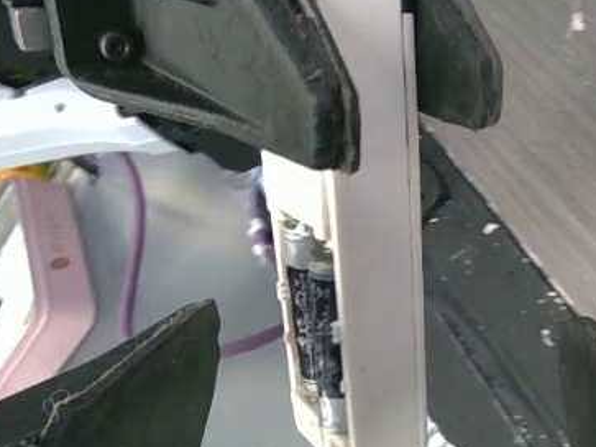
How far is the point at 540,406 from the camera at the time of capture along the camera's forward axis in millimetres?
336

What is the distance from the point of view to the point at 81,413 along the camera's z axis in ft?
0.303

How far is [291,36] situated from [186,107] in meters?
0.035

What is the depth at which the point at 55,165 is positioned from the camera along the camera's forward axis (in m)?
0.802

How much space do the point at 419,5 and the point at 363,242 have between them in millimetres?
46

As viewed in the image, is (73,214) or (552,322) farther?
(73,214)

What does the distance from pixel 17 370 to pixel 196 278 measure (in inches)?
9.27

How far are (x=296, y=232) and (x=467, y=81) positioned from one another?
1.86 inches

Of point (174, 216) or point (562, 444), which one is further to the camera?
point (174, 216)

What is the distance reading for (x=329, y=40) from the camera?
4.46 inches

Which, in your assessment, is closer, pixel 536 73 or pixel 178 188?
pixel 536 73

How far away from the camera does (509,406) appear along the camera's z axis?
1.145ft

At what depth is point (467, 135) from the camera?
0.398m

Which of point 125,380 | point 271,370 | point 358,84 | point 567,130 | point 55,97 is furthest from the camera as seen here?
point 271,370

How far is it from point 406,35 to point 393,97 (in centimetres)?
1.1

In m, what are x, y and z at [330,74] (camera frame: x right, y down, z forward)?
(0.005, -0.023, 0.111)

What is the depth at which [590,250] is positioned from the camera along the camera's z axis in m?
0.329

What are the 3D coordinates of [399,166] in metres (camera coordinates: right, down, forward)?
(0.020, -0.011, 0.134)

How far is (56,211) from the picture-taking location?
29.58 inches

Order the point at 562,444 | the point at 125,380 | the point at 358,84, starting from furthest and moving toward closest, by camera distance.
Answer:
the point at 562,444
the point at 358,84
the point at 125,380

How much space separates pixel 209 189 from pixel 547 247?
1.024ft

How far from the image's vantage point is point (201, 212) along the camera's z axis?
23.28 inches

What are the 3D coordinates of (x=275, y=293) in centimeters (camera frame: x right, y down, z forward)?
(-1.4, 4.9, 50.4)
